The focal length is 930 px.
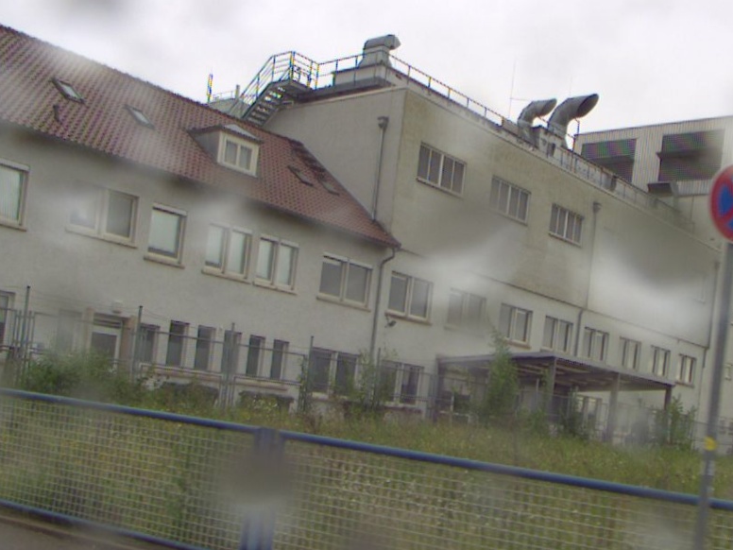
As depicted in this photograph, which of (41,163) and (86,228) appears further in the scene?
(86,228)

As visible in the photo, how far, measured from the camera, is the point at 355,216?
34860 millimetres

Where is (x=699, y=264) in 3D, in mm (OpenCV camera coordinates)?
(19134, -578, 53531)

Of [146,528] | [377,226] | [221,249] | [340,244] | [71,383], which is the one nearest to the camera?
[146,528]

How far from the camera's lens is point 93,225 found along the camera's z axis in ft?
87.2

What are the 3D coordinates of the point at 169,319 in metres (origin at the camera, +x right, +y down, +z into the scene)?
(-5.76, 1.29, 27.58)

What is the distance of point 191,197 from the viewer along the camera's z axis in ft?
92.8

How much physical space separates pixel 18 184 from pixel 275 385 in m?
10.1

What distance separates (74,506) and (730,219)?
581 cm

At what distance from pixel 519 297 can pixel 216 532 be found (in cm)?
3432

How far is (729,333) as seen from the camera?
57008 millimetres

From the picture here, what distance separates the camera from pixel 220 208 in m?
29.1

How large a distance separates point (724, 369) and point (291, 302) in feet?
117

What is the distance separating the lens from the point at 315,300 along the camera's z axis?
31863mm

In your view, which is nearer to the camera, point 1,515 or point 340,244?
point 1,515

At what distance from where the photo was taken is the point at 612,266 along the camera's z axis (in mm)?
46487

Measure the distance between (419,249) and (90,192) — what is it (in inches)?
534

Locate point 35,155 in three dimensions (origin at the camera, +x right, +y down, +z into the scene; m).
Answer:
(-8.47, -2.88, 24.86)

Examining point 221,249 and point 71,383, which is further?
point 221,249

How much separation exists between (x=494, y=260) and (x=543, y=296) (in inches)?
157

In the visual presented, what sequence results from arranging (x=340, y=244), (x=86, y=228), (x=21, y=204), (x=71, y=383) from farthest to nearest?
1. (x=340, y=244)
2. (x=86, y=228)
3. (x=21, y=204)
4. (x=71, y=383)

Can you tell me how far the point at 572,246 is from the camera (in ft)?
143

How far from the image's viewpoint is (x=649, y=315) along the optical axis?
49136mm
